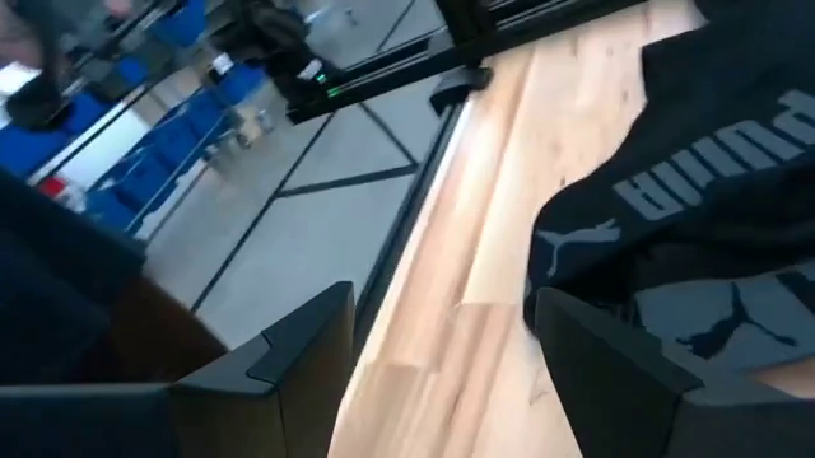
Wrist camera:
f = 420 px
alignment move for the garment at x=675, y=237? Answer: For the TCP to aim directly at the garment at x=675, y=237, the required in-plane correction is 3.4in to the right and 0.1in up.
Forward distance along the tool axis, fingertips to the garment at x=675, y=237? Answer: The approach depth from the fingertips to the garment at x=675, y=237 is about 1.7in.
